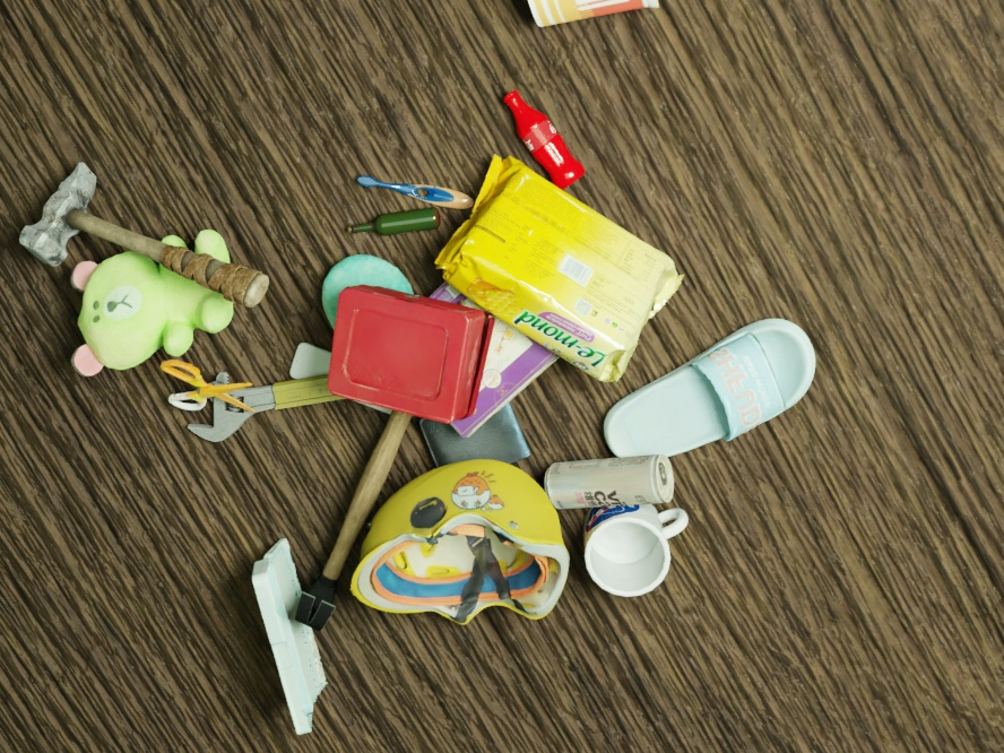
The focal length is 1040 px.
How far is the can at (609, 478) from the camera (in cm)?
116.1
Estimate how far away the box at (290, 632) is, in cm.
122.6
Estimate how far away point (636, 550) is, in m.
1.125
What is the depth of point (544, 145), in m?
1.114
